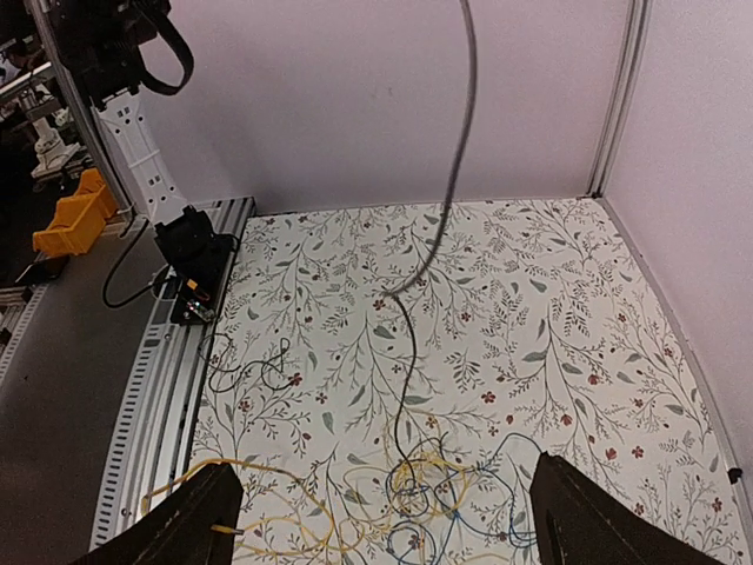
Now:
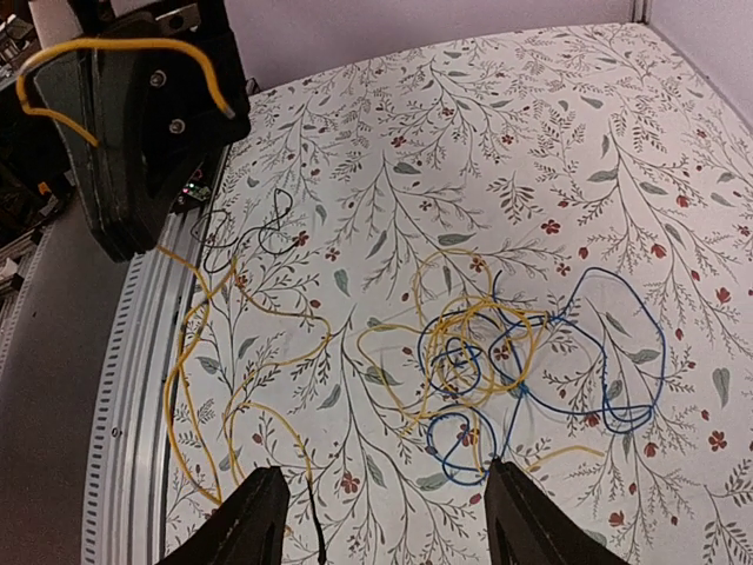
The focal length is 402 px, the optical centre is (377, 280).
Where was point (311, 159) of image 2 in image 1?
[305, 305]
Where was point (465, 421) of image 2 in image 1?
[414, 533]
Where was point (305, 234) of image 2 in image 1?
[299, 376]
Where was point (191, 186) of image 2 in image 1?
[196, 304]
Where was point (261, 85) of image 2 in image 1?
[260, 207]
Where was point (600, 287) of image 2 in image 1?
[518, 447]
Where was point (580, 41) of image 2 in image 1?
[539, 218]
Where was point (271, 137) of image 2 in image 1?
[269, 271]
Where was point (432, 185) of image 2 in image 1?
[403, 351]
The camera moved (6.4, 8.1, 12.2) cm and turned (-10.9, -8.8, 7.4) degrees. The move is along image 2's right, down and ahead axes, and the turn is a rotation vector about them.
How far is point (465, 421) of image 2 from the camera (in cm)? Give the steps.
In image 1: (414, 533)
Lens distortion: too large to triangulate
Depth by eye ~ 28.0 cm
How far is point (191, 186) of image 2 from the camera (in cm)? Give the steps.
In image 1: (196, 304)
Lens distortion: too large to triangulate
Depth by eye ~ 49.2 cm
